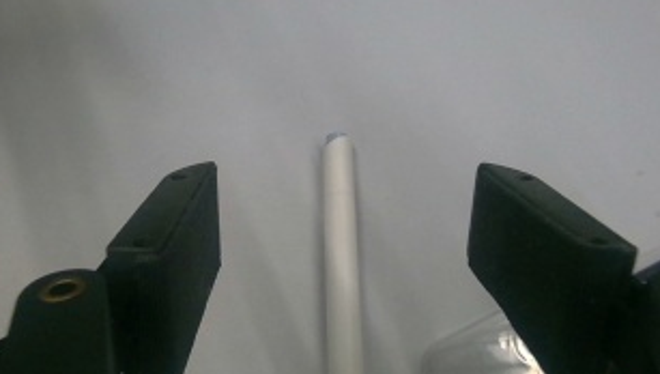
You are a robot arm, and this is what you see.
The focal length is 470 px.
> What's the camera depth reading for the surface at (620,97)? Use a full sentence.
The picture puts the surface at (620,97) at a depth of 238 millimeters.
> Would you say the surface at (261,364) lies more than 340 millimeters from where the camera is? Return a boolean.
False
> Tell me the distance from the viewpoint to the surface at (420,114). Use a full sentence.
From the lens, the surface at (420,114) is about 223 millimeters away.
